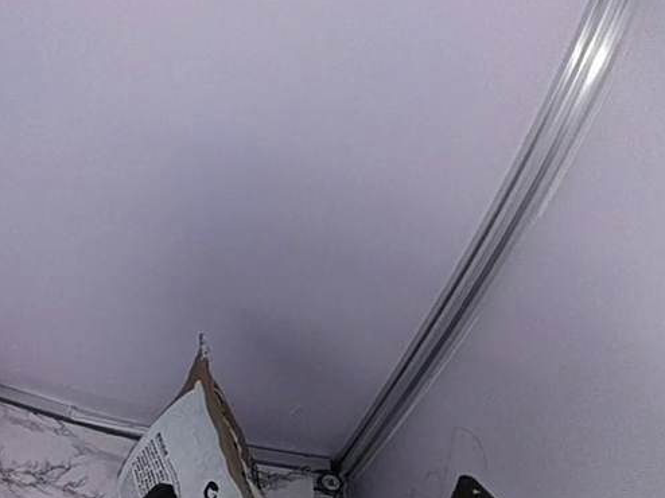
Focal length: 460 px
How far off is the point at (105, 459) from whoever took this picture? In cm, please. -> 49 cm
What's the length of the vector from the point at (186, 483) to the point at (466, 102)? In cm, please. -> 39 cm
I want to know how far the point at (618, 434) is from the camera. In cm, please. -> 27 cm
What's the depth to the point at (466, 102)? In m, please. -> 0.41 m
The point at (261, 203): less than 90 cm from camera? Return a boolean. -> true
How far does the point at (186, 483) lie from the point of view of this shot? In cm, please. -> 27 cm
